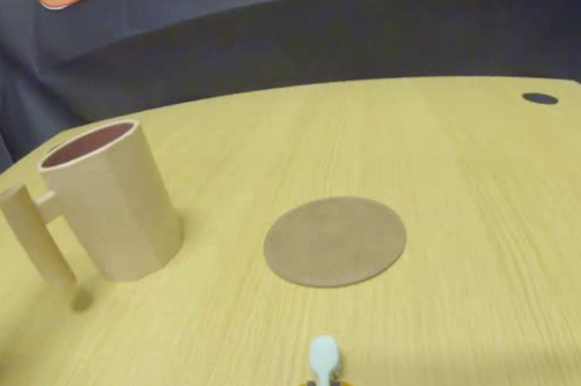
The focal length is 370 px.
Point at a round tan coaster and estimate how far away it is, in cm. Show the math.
Pixel: (335, 240)
Edge pixels: (264, 250), (405, 233)
Span in pixels = √((405 - 264)² + (250 - 233)²) = 142 px
True span ≈ 8.9 cm
Depth = focal length × true span / span in pixels = 370 × 8.9 / 142 = 23.2 cm
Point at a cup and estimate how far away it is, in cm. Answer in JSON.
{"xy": [98, 171], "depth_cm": 17.6}
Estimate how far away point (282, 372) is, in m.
0.156
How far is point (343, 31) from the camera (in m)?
0.519
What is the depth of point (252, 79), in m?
0.592
